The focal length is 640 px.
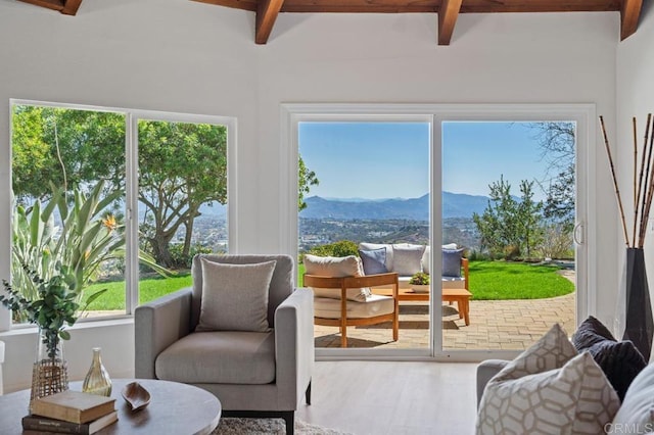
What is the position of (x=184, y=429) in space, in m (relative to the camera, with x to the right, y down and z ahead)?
(-0.46, 0.69, 2.07)

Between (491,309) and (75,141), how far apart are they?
10.7ft

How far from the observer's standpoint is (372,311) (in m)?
4.91

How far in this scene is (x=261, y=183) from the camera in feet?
16.0

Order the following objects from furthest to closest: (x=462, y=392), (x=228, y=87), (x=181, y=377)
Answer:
1. (x=228, y=87)
2. (x=462, y=392)
3. (x=181, y=377)

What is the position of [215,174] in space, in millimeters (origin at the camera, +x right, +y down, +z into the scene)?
(-850, -330, 4844)

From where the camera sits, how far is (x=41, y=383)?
2230 mm

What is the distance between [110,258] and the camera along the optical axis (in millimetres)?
4449

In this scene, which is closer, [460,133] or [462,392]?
[462,392]

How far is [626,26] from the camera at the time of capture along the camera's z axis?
4590 millimetres

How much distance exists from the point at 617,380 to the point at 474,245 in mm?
3338

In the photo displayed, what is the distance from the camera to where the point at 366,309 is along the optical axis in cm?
490

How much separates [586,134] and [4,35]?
4.11 meters

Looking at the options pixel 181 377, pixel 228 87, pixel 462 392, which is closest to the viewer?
pixel 181 377

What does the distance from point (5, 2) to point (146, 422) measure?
305 centimetres

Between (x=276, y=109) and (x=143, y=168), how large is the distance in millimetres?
1079

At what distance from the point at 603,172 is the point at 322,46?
2.33 metres

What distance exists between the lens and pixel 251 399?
3.06 metres

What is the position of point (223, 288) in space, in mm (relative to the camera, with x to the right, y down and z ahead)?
(-590, 404, 3627)

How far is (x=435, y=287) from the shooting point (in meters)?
4.94

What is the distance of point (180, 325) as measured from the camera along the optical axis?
3535 millimetres

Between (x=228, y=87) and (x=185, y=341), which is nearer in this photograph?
(x=185, y=341)
